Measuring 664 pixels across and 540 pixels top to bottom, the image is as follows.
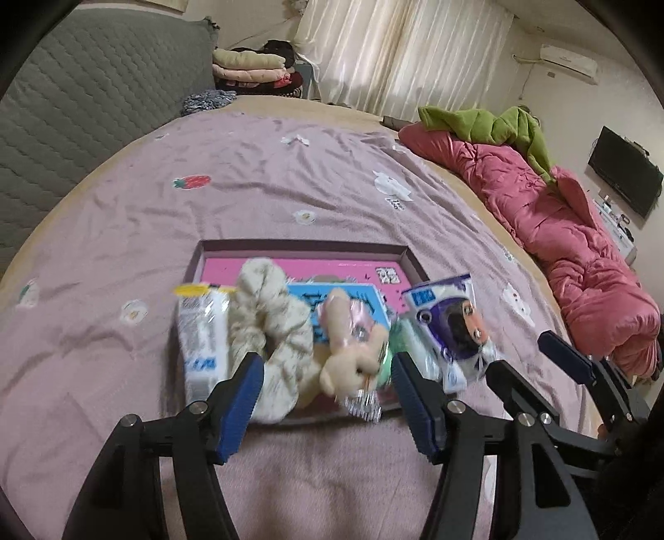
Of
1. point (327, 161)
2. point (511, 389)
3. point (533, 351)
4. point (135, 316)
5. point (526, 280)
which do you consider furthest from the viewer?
point (327, 161)

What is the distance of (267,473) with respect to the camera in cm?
16.9

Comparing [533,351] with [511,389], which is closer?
[511,389]

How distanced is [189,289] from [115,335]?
0.445 feet

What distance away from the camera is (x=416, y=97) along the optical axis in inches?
81.86

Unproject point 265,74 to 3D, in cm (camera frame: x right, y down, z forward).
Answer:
(-41.6, -140.7, 118.1)

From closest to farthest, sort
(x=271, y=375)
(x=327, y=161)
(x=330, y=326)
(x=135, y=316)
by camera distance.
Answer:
(x=271, y=375)
(x=330, y=326)
(x=135, y=316)
(x=327, y=161)

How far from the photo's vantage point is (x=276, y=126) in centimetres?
69.8

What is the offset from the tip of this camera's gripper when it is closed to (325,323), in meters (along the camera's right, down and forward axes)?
(-0.003, -0.008, 0.072)

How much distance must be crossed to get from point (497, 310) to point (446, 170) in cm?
73.3

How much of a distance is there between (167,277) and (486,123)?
117.0cm

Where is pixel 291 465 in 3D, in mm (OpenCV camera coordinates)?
(-33, 148, 179)

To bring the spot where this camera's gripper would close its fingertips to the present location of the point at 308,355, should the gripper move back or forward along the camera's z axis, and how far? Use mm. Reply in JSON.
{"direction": "forward", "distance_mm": 66}

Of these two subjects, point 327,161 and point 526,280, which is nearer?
point 526,280

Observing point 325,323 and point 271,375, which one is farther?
point 325,323

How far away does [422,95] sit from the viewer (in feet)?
6.739

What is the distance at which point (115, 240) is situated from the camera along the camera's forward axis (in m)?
0.279

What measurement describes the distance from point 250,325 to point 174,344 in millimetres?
122

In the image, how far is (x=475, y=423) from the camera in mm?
65

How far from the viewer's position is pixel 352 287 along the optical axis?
1.090ft

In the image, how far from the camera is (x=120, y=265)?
258mm

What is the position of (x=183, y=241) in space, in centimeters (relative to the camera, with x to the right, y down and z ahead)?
(-21.1, -7.1, 32.0)

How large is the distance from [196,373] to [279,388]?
0.059 m

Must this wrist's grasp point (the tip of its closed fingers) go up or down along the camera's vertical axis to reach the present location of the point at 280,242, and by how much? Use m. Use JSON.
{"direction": "up", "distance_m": 0.098}

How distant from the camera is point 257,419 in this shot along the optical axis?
14.7cm

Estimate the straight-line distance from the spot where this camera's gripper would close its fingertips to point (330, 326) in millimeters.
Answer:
69

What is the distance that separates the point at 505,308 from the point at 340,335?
35.4cm
